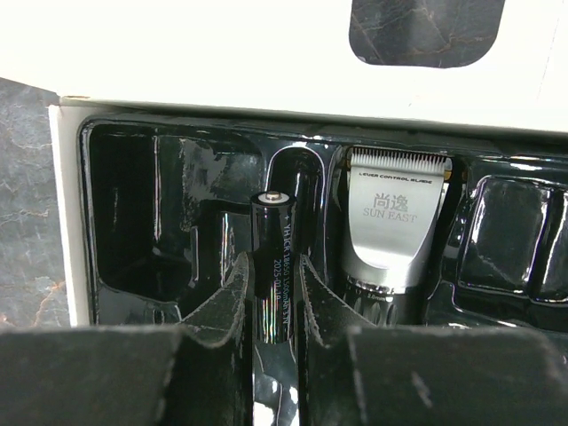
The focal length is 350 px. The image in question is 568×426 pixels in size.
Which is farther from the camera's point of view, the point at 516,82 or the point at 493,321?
the point at 493,321

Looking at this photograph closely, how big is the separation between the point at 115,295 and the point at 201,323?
0.482 feet

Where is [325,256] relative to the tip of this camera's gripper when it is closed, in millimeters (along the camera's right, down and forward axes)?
(21, -2, 4)

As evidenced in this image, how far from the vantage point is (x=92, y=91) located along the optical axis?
6.32 inches

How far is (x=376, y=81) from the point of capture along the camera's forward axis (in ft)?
0.389

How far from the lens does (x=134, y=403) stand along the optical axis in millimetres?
34

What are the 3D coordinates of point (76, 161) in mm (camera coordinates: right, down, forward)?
(-110, -28, 185)

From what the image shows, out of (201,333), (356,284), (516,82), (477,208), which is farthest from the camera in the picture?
(356,284)

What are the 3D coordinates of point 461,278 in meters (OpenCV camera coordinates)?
(0.072, 0.026, 0.138)

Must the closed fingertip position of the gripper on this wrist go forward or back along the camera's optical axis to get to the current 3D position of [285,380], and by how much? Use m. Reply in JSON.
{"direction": "forward", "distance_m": 0.027}

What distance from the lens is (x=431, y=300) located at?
14.2 centimetres

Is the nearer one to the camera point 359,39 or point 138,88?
point 138,88

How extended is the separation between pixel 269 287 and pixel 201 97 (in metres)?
0.083

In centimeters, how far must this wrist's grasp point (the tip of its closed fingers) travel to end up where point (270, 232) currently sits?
2.2

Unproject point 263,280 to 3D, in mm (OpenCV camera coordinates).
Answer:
(-8, 27, 142)

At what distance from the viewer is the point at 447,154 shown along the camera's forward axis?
0.436ft

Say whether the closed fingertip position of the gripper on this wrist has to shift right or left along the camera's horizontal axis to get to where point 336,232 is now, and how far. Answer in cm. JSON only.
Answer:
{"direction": "right", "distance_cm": 2.6}

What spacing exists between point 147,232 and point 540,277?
20.8 centimetres

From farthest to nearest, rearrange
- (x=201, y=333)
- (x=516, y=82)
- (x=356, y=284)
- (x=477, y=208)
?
(x=356, y=284), (x=477, y=208), (x=516, y=82), (x=201, y=333)

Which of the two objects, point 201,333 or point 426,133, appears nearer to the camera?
point 201,333

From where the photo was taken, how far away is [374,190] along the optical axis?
149 mm

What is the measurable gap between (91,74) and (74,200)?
0.069m

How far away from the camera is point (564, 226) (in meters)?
0.121

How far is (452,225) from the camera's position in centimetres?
13.9

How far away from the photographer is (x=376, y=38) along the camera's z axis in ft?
0.560

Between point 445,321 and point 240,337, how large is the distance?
3.76 inches

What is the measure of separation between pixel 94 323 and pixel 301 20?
200 mm
